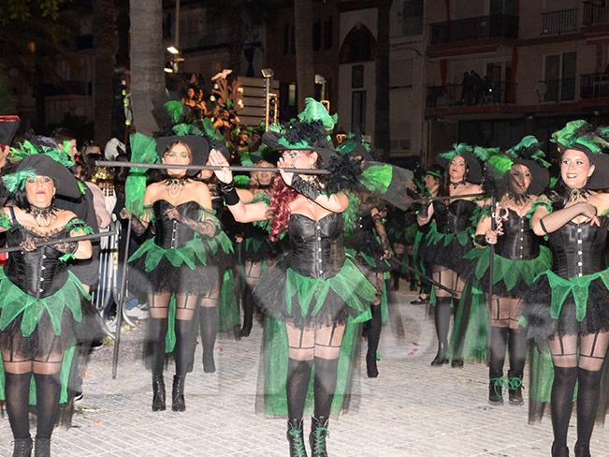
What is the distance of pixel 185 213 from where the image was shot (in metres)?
7.38

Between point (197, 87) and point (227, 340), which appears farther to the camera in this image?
point (197, 87)

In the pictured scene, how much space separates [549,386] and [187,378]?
360cm

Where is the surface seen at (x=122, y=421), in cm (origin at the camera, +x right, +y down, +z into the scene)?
(-147, 156, 687)

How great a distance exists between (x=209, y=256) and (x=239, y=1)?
115 feet

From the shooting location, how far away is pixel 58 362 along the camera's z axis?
224 inches

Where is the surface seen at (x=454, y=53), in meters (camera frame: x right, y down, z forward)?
(6.67, -7.77, 38.51)

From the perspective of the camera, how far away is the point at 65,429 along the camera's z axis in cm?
650

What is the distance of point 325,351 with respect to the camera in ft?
19.5

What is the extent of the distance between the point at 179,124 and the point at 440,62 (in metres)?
33.3

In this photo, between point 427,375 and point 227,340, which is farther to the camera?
point 227,340

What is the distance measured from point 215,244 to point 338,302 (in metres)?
2.31

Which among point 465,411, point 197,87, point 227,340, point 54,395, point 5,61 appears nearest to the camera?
point 54,395

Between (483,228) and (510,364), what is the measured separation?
1.36 metres

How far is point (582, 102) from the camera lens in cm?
3346

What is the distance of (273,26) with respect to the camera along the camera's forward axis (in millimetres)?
45714

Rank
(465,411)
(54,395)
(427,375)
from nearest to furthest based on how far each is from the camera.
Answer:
(54,395) → (465,411) → (427,375)

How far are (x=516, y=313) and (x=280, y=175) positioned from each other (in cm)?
284

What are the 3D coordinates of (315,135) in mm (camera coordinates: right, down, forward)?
(76, -635, 5879)

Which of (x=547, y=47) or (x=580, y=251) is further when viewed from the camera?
(x=547, y=47)

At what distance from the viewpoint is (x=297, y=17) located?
21566mm

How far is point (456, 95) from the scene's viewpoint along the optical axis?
127 feet

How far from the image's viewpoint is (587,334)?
5.80 m
